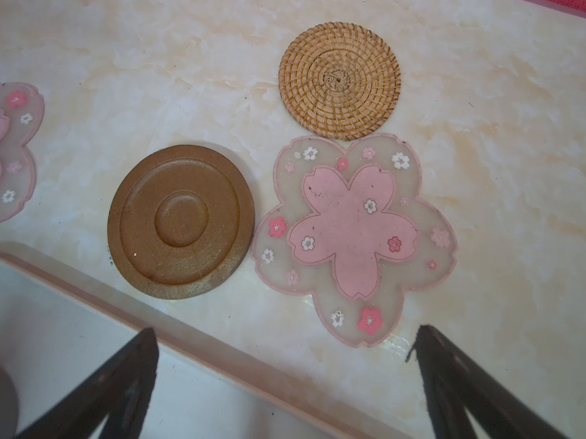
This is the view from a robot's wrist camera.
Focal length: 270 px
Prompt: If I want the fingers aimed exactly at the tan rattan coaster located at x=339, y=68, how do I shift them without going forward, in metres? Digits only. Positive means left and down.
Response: (-0.048, -0.074)

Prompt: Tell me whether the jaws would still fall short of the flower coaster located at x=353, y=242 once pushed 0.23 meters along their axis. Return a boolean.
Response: false

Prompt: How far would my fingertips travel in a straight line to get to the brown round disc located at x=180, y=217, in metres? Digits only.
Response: 0.143

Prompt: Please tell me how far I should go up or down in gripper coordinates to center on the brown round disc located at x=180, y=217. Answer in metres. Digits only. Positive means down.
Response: 0.021

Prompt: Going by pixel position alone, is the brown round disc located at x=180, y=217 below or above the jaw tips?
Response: above

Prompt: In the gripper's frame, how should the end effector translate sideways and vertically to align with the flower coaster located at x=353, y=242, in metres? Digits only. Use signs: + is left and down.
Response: (-0.052, 0.036)

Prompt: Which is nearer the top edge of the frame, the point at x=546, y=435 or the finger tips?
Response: the finger tips

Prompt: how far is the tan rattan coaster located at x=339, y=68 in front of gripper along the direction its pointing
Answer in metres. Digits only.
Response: 0.201

